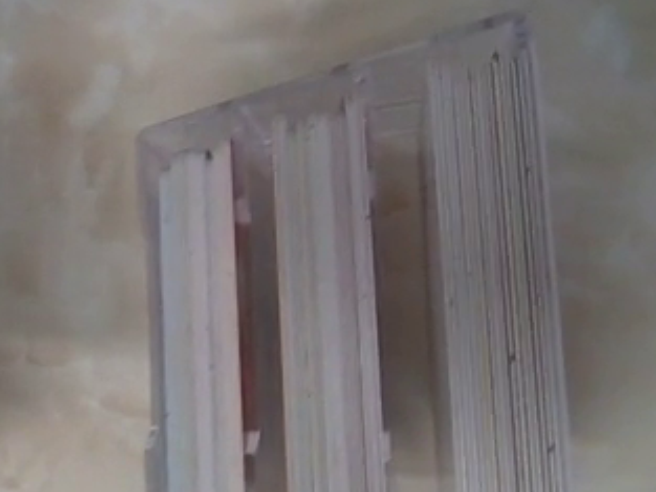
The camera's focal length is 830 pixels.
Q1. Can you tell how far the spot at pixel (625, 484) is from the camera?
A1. 19.4 cm, roughly.

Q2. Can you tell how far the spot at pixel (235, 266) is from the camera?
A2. 17.7 cm, roughly.

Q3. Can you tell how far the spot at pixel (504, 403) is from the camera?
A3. 13.6 cm, roughly.

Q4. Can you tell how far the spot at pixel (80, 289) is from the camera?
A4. 26.8 cm, roughly.

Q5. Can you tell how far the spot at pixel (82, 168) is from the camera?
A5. 27.3 cm, roughly.

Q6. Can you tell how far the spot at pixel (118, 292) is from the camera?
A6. 26.1 cm, roughly.

